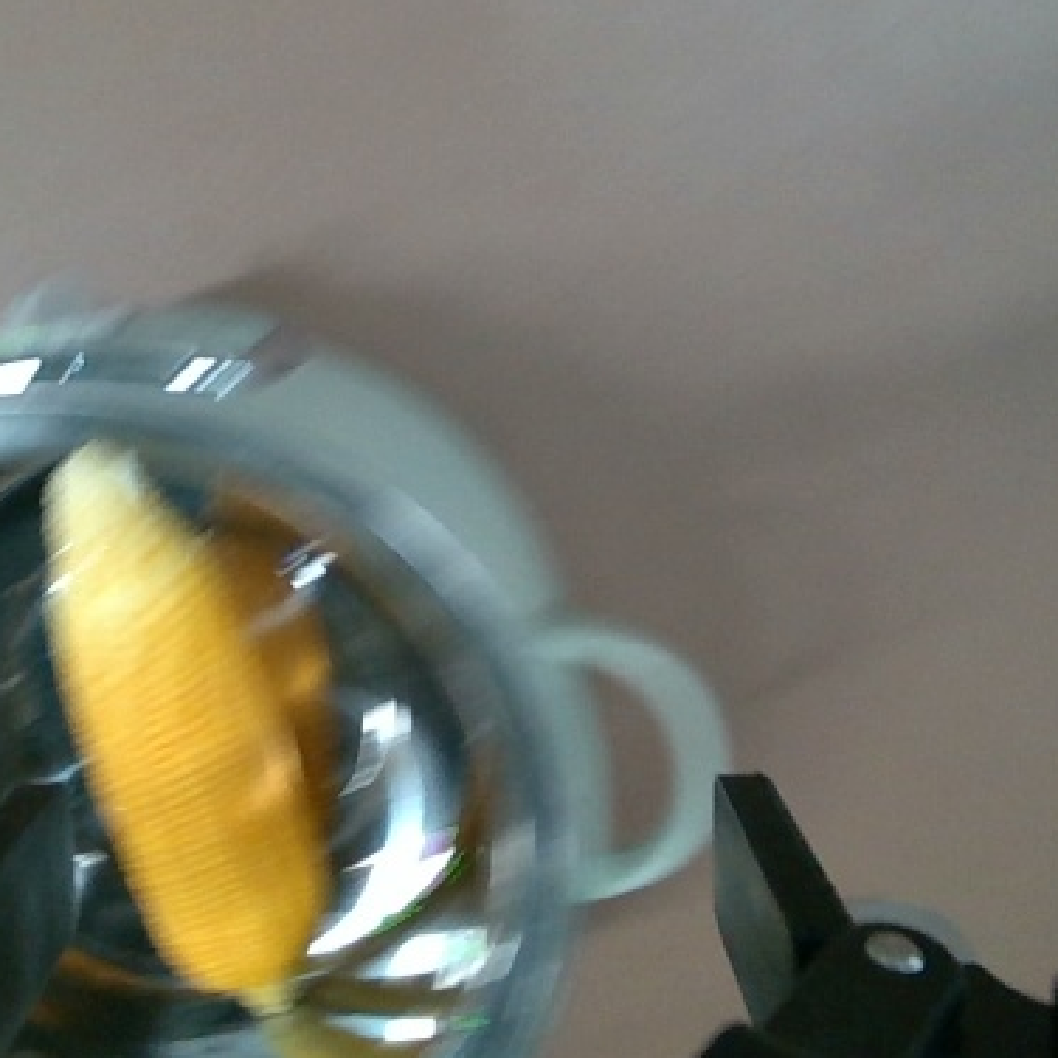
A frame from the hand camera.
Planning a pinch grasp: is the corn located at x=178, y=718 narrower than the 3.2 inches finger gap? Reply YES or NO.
YES
